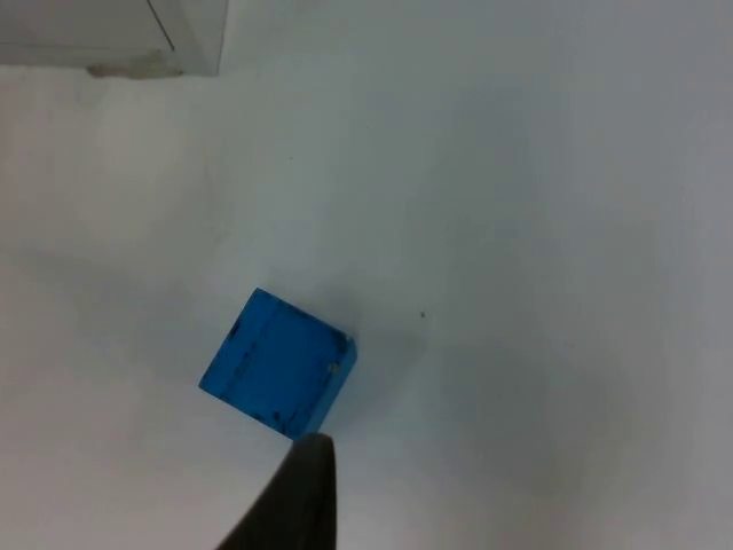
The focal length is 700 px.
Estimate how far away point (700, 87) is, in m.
0.366
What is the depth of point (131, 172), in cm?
37.1
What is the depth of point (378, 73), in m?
0.378
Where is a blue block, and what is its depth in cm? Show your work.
Position in the image: (281, 366)
Opposite edges: (253, 416), (309, 315)
Span in the image = √((309 − 253)² + (416 − 315)²) = 115 px
Actual span ≈ 4.8 cm
Distance = focal length × actual span ÷ span in the image = 700 × 4.8 ÷ 115 = 29.2 cm
